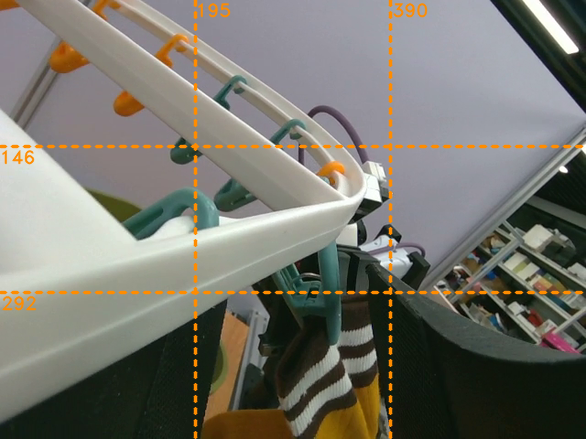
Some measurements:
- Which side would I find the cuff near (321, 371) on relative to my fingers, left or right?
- right
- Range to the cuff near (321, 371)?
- 234 mm
